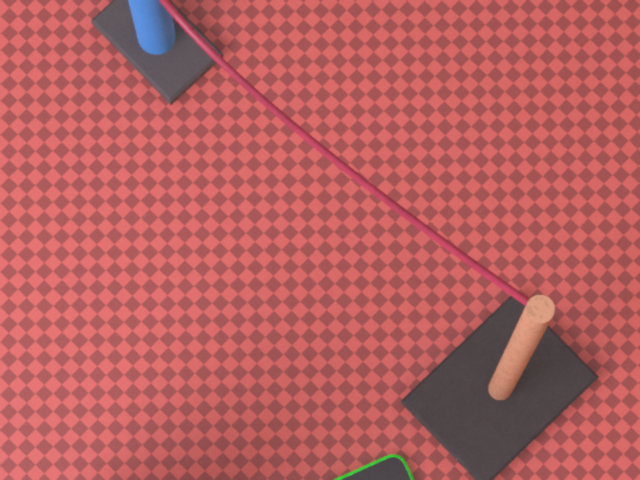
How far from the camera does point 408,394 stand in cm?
201.5

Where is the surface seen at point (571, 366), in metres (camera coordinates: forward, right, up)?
(2.018, 0.182, -0.091)

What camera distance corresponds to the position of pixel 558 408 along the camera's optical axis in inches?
79.23

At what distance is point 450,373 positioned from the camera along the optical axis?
2.017 m

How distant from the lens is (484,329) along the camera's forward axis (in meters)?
2.023

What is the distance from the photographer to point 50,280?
2.044 meters

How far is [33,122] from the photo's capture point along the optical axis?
206.5 centimetres

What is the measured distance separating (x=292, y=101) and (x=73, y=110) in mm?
162

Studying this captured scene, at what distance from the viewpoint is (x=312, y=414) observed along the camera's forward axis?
2.026 metres

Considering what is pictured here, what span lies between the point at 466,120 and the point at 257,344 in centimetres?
22.7

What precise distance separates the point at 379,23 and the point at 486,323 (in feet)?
0.790

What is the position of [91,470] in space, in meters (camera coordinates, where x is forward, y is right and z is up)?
(2.019, -0.165, -0.166)

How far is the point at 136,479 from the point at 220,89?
295 millimetres

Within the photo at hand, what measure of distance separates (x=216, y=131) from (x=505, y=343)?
0.870 feet

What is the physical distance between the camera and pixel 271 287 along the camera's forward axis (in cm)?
204.3

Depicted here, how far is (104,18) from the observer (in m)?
2.064

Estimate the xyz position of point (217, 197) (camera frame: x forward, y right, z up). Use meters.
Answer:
(2.055, -0.075, 0.031)

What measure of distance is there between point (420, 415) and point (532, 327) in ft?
1.141
